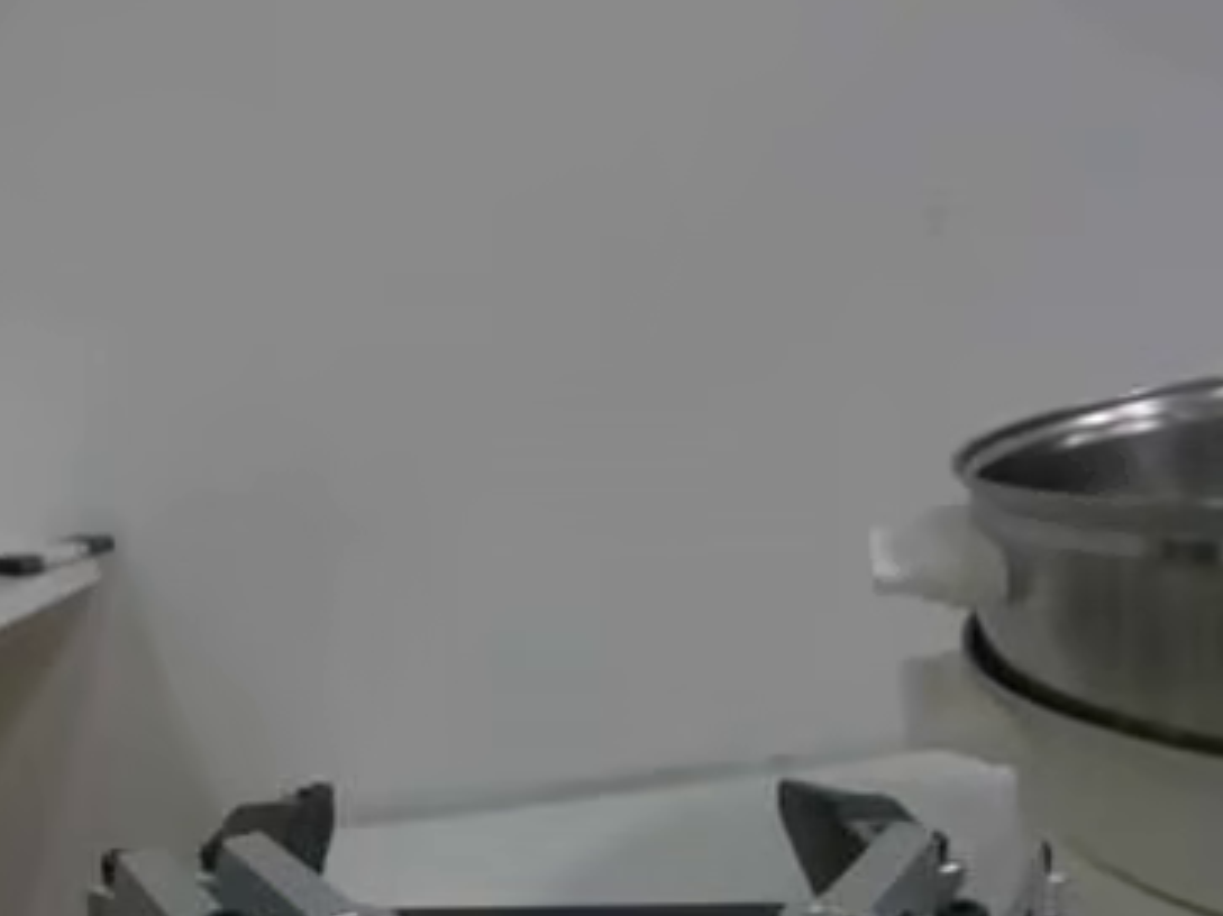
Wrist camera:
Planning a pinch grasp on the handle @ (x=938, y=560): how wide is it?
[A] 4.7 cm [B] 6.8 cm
A
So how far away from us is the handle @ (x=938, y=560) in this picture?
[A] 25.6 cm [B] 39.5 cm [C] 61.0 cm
B
